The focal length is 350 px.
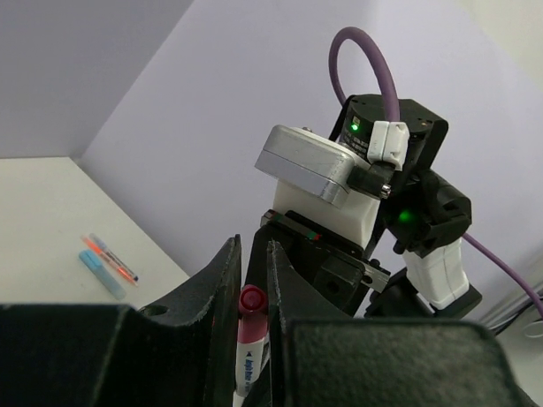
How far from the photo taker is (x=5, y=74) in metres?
0.584

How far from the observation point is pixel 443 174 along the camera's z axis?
0.794 m

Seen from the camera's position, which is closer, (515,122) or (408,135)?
(408,135)

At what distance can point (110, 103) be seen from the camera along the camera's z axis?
0.863 m

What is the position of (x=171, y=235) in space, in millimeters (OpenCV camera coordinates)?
(-268, 85, 922)

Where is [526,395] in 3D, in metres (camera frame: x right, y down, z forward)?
(0.628, 0.472, 0.841)

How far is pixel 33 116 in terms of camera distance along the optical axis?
697mm

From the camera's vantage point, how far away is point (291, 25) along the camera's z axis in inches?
31.06

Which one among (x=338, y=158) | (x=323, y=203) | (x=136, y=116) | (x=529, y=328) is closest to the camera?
(x=338, y=158)

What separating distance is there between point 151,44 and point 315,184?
0.818 metres

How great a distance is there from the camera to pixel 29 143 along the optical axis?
74.4 centimetres

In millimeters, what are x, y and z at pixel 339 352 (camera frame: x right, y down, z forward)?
(6, 14, 33)

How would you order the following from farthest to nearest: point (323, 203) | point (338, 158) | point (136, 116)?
point (136, 116) > point (323, 203) > point (338, 158)

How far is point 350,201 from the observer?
0.583 ft

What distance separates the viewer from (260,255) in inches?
7.61

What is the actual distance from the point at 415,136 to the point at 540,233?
78.0 cm

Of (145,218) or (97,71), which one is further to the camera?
(145,218)

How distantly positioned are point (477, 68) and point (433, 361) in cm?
89.0

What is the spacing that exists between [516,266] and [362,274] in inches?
32.34

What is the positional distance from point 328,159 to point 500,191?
0.800m

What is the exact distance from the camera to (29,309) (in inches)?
1.38

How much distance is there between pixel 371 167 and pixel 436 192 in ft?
0.490

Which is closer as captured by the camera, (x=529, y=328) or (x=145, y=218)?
(x=529, y=328)
